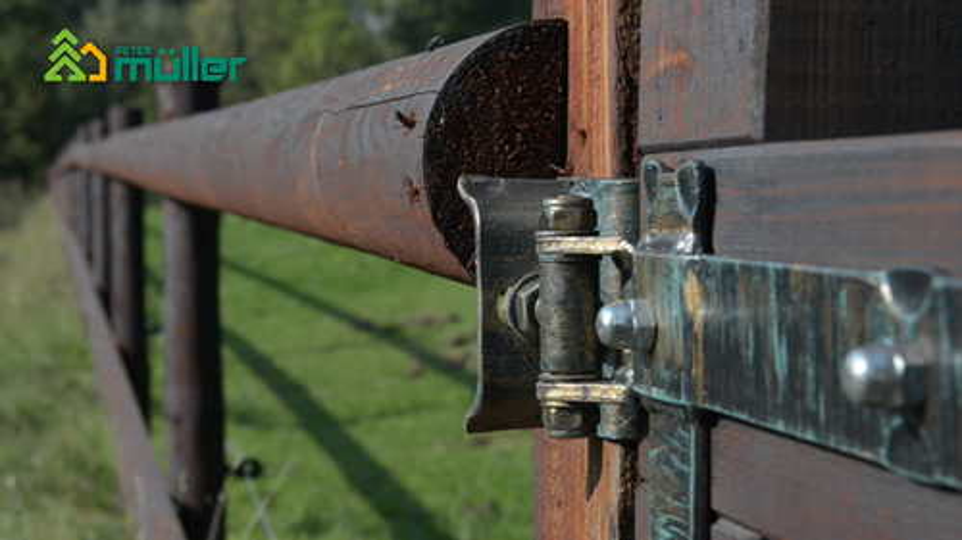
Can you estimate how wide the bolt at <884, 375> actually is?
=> ~2.0 centimeters
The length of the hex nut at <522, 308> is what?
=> ~2.3 centimeters
